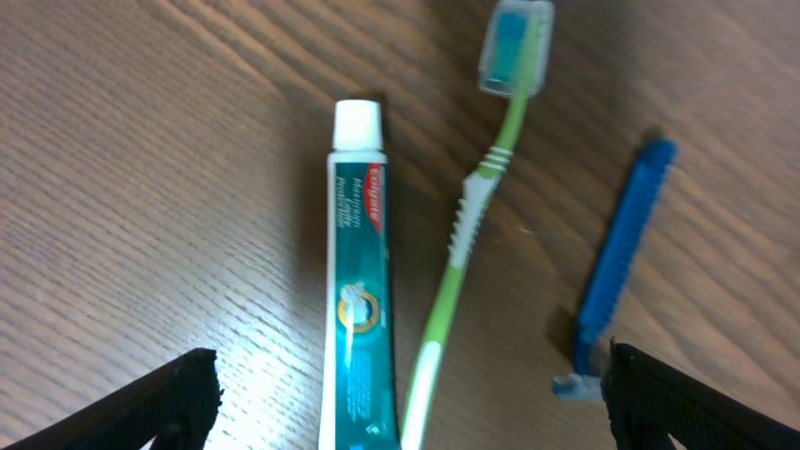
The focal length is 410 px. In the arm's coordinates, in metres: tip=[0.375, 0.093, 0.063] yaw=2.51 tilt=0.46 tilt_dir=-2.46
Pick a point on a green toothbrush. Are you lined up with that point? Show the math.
Green toothbrush: pixel (476, 181)
Going straight down, the gripper lands at: (381, 313)
Gap right in the picture ≈ 0.037 m
Gap up in the picture ≈ 0.051 m
Picture right, in the arm's axes = (cos(yaw), sin(yaw)) = (cos(2.51), sin(2.51)) = (-0.807, 0.590)
Picture up, in the arm's axes = (-sin(yaw), cos(yaw)) = (-0.590, -0.807)
Move = gap right × picture right + gap up × picture up = 0.037 × (-0.807, 0.590) + 0.051 × (-0.590, -0.807) = (-0.060, -0.019) m
Target = tip + move = (0.375, 0.093) + (-0.060, -0.019) = (0.315, 0.074) m
Length of the move = √((-0.060)² + (-0.019)²) = 0.063 m
Lined up (within 0.02 m)? 0.063 ≥ 0.02, so no
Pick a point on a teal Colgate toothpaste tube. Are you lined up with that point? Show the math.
Teal Colgate toothpaste tube: pixel (356, 420)
Going straight down, the gripper lands at: (381, 313)
Gap right in the picture ≈ -0.009 m
Gap up in the picture ≈ -0.044 m
Picture right, in the arm's axes = (cos(yaw), sin(yaw)) = (cos(2.51), sin(2.51)) = (-0.807, 0.590)
Picture up, in the arm's axes = (-sin(yaw), cos(yaw)) = (-0.590, -0.807)
Move = gap right × picture right + gap up × picture up = -0.009 × (-0.807, 0.590) + (-0.044) × (-0.590, -0.807) = (0.033, 0.030) m
Target = tip + move = (0.375, 0.093) + (0.033, 0.030) = (0.408, 0.123) m
Length of the move = √(0.033² + 0.030²) = 0.045 m
Lined up (within 0.02 m)? 0.045 ≥ 0.02, so no
